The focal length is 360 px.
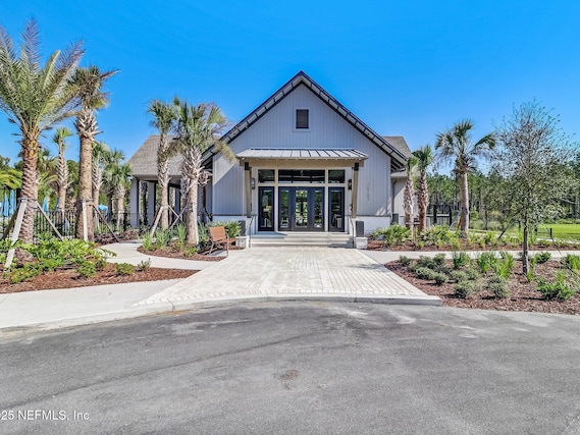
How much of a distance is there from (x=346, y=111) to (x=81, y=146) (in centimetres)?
1307

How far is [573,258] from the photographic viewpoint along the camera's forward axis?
31.6ft

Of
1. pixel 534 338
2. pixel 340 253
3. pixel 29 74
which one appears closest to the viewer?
pixel 534 338

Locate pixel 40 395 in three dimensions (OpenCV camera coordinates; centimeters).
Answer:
(-240, 172, 353)

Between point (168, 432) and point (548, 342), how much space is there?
495 cm

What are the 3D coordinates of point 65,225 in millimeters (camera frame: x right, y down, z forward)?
(-11694, 421, 19108)

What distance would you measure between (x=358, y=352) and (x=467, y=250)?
1290 centimetres

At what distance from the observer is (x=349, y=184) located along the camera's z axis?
19.9m

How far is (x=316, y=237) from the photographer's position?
17.8 m

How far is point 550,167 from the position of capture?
879cm

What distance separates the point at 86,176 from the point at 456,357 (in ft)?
50.6

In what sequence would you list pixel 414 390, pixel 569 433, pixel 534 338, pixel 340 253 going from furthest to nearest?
pixel 340 253
pixel 534 338
pixel 414 390
pixel 569 433

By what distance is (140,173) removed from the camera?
25204mm

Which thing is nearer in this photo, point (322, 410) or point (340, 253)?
point (322, 410)

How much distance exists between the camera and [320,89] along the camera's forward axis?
64.8 ft

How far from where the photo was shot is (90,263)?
892 centimetres

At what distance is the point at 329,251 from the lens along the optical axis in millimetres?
15300

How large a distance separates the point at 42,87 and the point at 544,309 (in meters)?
13.7

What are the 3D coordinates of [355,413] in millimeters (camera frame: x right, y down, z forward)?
(572, 1712, 3111)

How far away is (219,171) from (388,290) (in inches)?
576

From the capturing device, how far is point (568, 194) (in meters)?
8.96

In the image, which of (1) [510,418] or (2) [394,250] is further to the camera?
(2) [394,250]

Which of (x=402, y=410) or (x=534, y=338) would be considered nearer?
(x=402, y=410)
